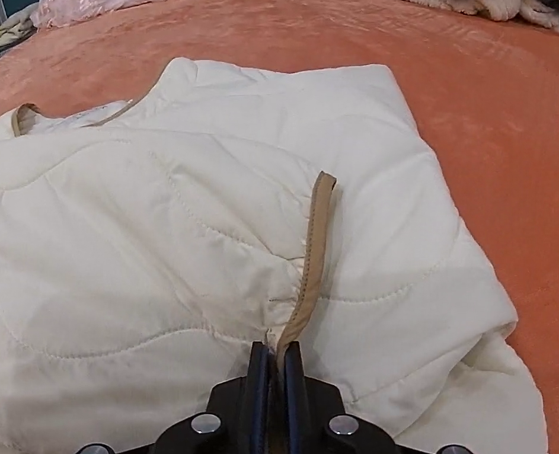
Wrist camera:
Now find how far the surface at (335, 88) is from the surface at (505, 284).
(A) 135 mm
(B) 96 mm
(A) 135 mm
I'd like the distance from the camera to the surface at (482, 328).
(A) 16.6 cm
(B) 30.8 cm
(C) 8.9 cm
(C) 8.9 cm
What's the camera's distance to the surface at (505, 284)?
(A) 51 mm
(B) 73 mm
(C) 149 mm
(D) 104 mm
(C) 149 mm
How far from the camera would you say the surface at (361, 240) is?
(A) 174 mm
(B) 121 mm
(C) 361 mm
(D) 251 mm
(B) 121 mm
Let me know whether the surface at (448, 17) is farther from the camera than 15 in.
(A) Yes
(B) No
(A) Yes
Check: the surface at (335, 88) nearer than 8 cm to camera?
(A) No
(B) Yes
(A) No
